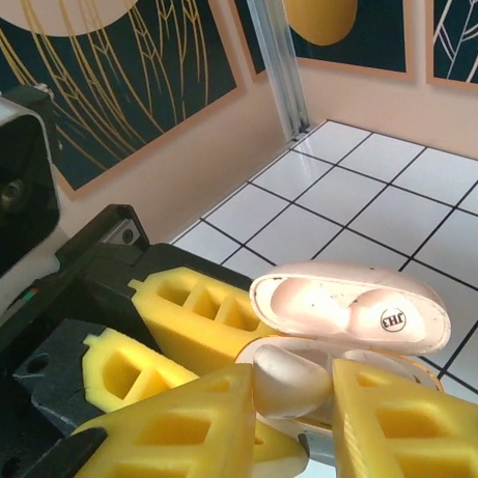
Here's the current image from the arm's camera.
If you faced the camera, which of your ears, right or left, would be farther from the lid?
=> right
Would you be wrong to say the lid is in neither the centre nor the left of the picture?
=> no
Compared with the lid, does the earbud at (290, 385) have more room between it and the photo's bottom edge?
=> no
